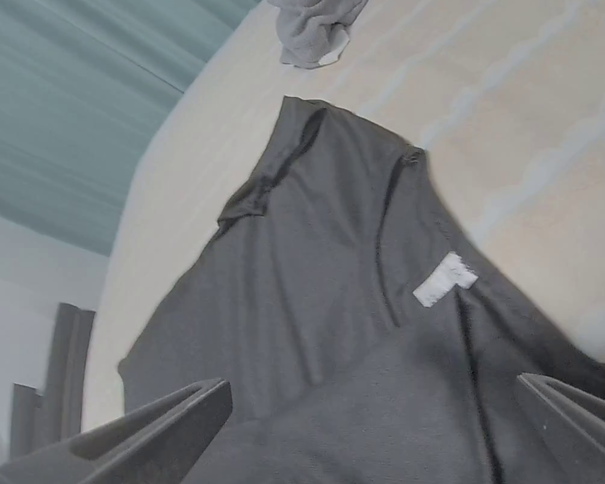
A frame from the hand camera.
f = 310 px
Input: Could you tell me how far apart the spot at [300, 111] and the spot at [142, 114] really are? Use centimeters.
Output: I'd say 164 cm.
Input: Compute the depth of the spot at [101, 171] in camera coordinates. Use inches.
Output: 71 in from the camera.
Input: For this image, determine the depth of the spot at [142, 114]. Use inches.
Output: 62 in.
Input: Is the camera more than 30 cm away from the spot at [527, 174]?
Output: no
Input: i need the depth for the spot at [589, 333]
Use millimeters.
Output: 92 mm.
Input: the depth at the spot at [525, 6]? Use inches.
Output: 6 in from the camera.
